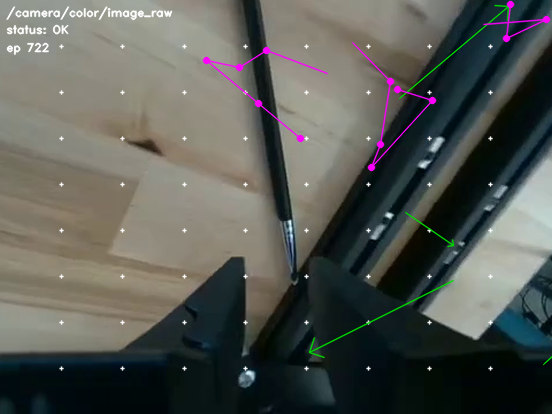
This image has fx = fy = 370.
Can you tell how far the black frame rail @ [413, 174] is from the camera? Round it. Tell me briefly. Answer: About 0.16m.
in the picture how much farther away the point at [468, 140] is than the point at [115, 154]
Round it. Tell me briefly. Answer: That's about 0.06m.
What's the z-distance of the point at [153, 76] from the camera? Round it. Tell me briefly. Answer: About 0.12m.
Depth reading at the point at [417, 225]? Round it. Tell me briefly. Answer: 0.20m or so.
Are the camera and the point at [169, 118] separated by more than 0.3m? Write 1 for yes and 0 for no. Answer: 0
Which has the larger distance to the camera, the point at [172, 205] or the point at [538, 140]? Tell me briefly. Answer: I think the point at [538, 140].
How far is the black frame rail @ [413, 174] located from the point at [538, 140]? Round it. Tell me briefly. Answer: They're about 0.07m apart.
